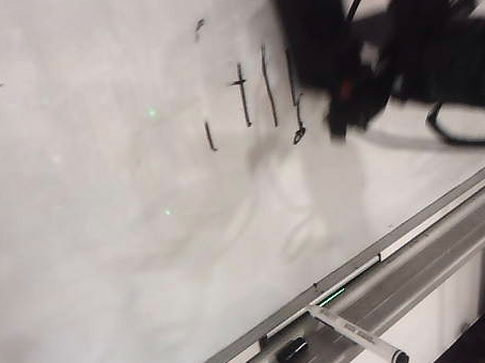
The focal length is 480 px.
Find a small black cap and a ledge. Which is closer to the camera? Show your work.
Small black cap: at (293, 352), depth ≈ 49.7 cm
Ledge: at (438, 258), depth ≈ 59.6 cm
Comparison: 49.7 < 59.6
Answer: small black cap
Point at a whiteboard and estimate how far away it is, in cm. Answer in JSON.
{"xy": [64, 218], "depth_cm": 32.0}
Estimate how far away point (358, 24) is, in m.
0.379
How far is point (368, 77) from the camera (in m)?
0.324
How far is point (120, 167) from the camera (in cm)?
33.3
